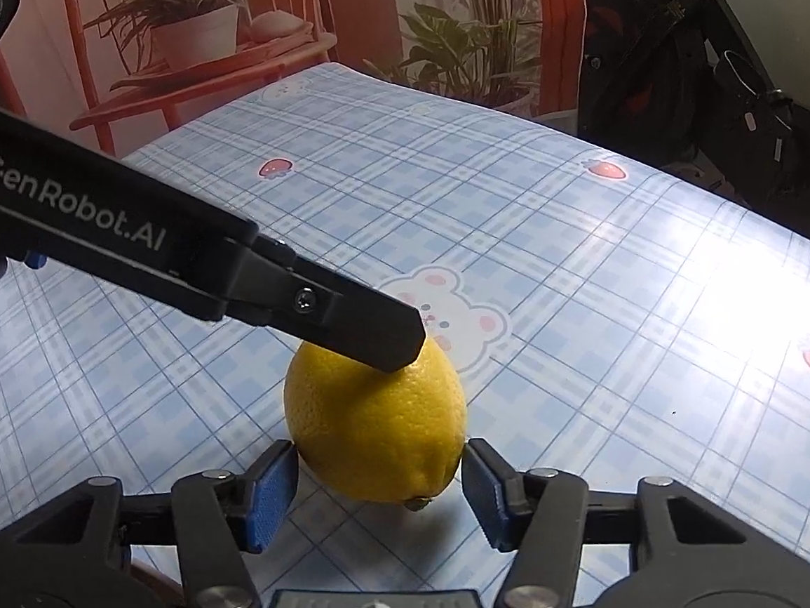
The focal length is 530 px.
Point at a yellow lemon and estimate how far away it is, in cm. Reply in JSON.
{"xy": [381, 438], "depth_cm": 12.0}
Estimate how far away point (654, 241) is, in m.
0.245
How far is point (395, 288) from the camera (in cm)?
24.4
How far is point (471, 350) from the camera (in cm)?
21.1
